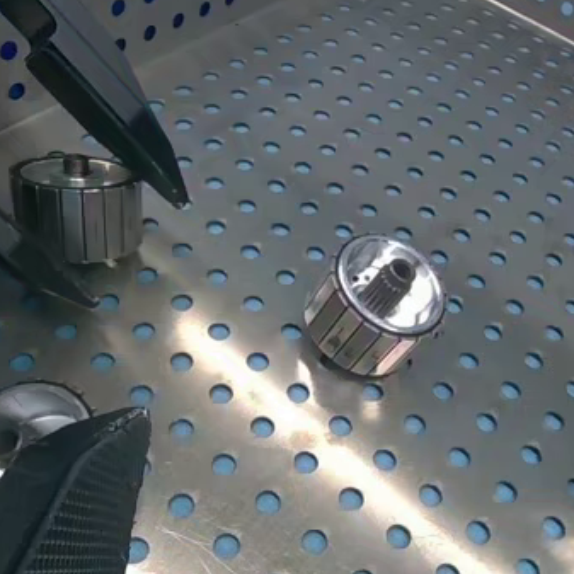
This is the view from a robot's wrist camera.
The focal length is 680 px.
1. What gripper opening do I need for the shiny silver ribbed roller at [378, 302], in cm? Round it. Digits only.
5
